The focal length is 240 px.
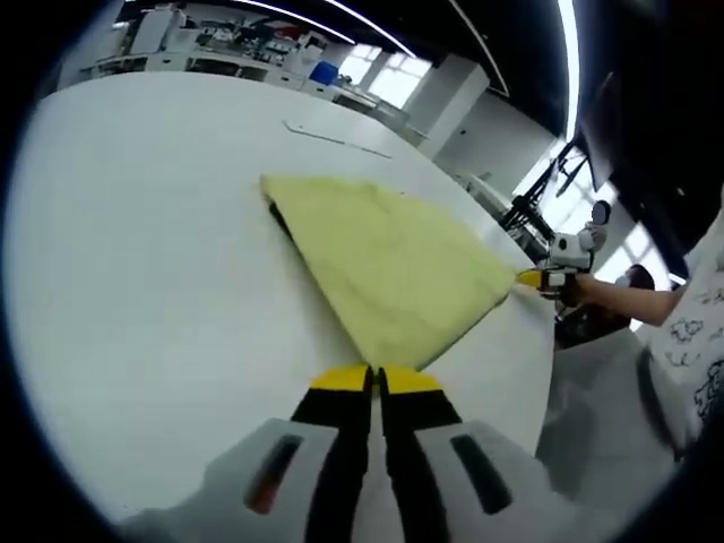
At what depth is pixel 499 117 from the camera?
12.559ft

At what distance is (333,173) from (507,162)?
5012mm

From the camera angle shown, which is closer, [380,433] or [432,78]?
[380,433]

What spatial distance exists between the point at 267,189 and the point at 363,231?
0.336 ft

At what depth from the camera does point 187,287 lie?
0.355 ft

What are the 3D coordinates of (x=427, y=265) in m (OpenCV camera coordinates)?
(0.056, -0.001, 0.241)

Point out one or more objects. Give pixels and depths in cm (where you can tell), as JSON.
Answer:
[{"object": "pale yellow fabric garment", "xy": [390, 266], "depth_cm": 20.4}, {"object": "white round table", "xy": [147, 283]}]

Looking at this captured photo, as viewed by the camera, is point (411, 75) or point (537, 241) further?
point (411, 75)

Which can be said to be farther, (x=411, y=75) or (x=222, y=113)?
(x=411, y=75)

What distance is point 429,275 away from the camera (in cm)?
22.9

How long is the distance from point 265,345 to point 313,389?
0.044m

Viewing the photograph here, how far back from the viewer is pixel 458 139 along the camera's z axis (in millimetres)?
4503

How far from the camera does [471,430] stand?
0.056 m

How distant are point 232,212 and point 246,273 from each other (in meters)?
0.064

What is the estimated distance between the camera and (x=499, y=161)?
4072mm

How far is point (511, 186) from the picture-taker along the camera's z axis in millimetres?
4022

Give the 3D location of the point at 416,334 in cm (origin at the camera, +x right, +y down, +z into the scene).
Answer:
(3.2, 4.9, 16.4)

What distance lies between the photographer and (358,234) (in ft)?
0.711
